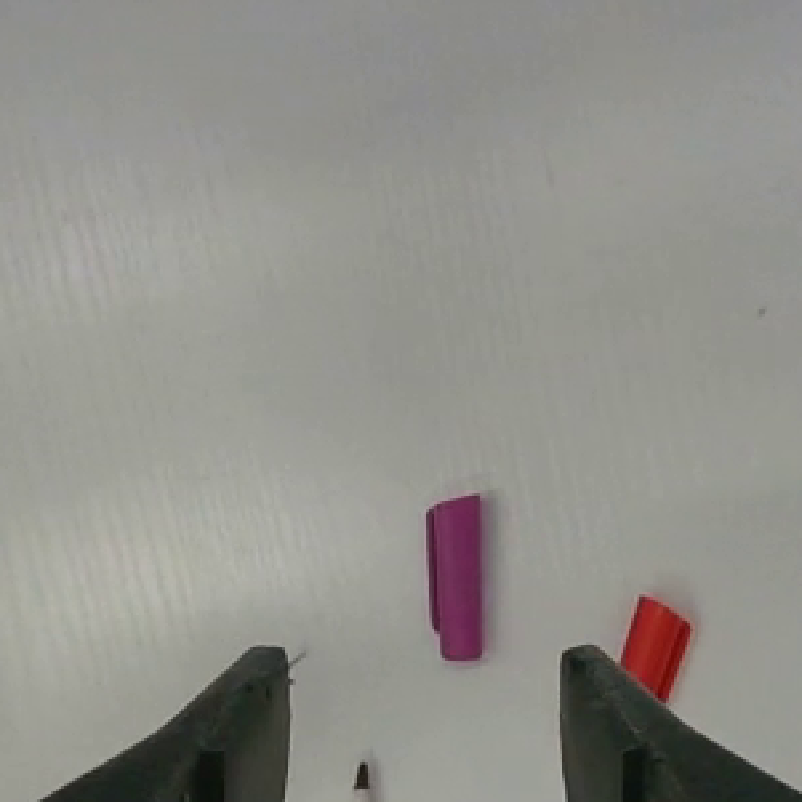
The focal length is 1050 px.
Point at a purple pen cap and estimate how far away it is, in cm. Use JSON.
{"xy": [456, 518], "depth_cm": 26.0}
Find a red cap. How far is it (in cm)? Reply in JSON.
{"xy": [659, 638], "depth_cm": 25.3}
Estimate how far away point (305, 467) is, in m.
0.276
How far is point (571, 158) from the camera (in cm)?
25.3
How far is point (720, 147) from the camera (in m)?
0.245
